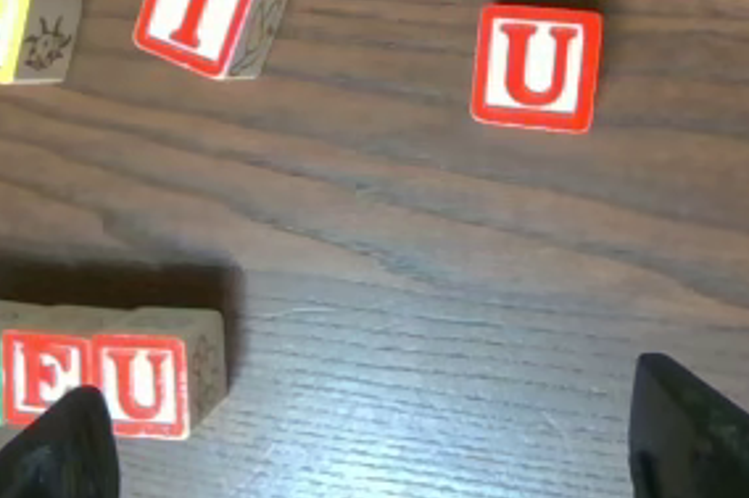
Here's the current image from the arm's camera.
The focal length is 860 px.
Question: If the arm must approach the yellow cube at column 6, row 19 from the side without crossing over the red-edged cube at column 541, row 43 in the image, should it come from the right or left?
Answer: Left.

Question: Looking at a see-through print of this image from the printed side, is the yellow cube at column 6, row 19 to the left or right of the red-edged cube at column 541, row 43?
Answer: Left.

